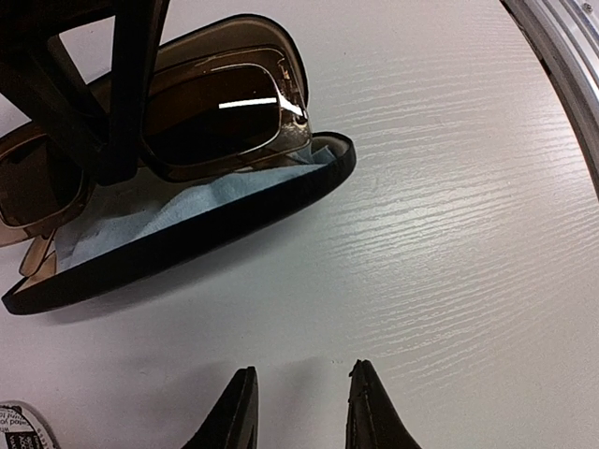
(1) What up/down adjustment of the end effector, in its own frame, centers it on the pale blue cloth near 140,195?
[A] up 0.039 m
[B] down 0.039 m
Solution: A
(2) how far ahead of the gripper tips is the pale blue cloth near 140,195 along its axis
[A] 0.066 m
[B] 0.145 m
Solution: A
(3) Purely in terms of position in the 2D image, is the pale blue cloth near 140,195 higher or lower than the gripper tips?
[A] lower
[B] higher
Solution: B
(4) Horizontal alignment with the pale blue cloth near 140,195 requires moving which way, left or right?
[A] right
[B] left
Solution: B
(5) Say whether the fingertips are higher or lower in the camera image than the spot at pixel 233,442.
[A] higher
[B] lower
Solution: A
